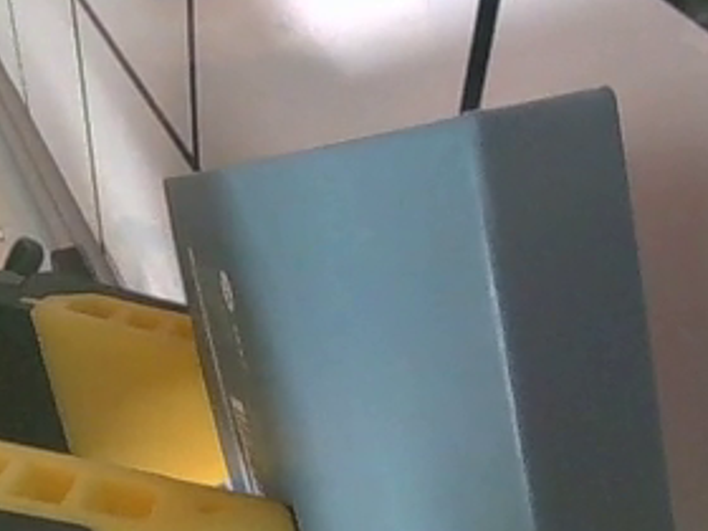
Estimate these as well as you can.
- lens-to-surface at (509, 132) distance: 0.077 metres
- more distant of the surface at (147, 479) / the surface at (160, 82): the surface at (160, 82)
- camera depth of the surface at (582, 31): 0.105 metres
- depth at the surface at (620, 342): 0.081 metres
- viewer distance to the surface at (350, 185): 0.104 metres
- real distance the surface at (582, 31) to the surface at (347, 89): 0.059 metres
